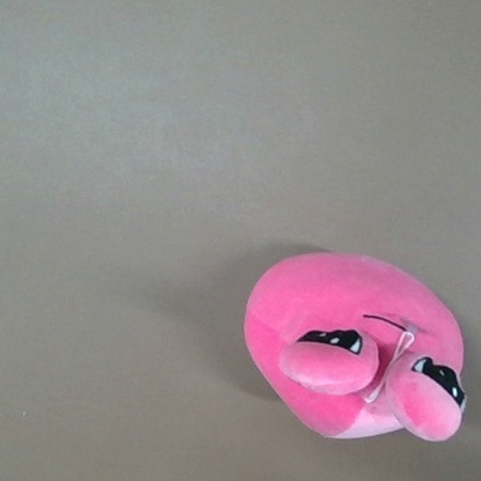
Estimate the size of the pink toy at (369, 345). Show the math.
True span ≈ 17.5 cm
Endpoints: (246, 342), (463, 348)
Apparent span = √((463 - 246)² + (348 - 342)²) = 217 px
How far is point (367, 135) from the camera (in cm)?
50.4
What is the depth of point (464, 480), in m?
0.557
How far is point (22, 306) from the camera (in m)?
0.546
